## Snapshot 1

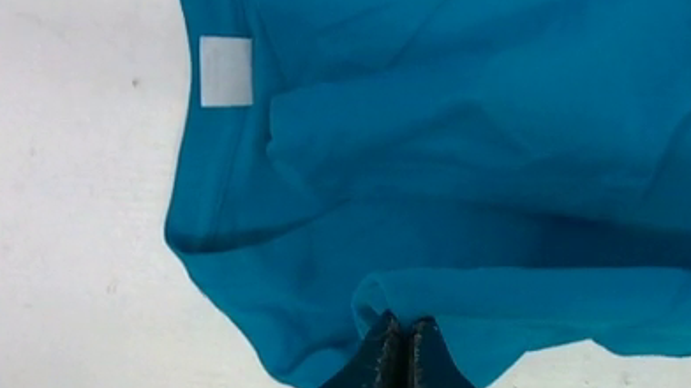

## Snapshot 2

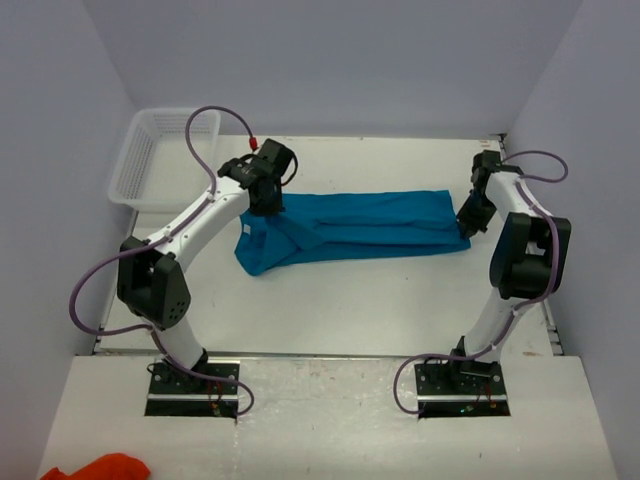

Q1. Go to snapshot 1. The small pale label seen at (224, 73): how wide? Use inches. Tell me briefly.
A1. Approximately 0.7in.

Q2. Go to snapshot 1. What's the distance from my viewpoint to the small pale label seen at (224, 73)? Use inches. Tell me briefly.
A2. Estimated at 10.3in.

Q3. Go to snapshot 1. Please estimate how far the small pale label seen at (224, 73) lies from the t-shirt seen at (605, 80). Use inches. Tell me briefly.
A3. Looks like 5.7in.

